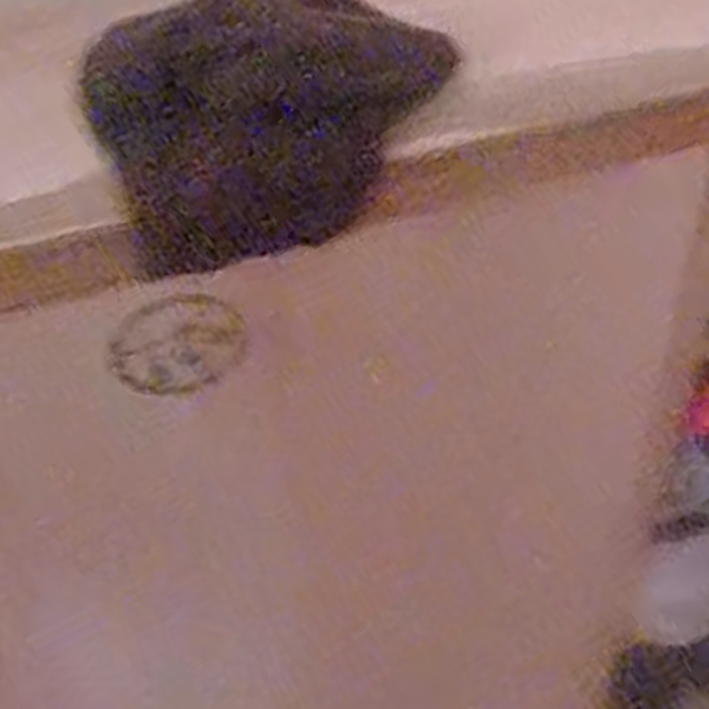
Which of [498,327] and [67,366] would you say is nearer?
[67,366]

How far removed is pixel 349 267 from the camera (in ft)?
1.446

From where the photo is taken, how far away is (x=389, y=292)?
0.467 m

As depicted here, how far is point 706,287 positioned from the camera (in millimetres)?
534

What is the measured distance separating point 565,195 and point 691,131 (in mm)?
62

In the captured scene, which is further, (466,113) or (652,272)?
(652,272)

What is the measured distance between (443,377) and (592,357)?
85 millimetres

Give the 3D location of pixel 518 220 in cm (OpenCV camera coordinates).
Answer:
(7.4, -6.0, 46.2)

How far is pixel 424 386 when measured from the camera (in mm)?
534

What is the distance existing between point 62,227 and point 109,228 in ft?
0.057

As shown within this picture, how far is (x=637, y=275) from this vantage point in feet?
1.702

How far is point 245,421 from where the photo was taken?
50.8 cm

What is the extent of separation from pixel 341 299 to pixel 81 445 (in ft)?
0.446

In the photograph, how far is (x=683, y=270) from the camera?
1.718 feet

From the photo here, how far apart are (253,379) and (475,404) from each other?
0.448ft

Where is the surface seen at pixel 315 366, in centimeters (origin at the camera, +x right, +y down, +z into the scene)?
(-1.8, 0.5, 49.2)

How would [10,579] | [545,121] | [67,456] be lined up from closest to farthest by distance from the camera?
[545,121] → [67,456] → [10,579]

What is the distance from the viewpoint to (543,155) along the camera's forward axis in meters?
0.435

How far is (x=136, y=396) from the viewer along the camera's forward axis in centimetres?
46.3

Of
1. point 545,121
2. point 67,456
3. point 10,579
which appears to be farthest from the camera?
point 10,579

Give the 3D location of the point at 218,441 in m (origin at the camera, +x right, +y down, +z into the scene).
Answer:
(-0.066, 0.041, 0.513)

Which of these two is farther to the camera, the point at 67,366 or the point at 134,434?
the point at 134,434

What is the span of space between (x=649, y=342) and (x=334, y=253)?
0.691 ft
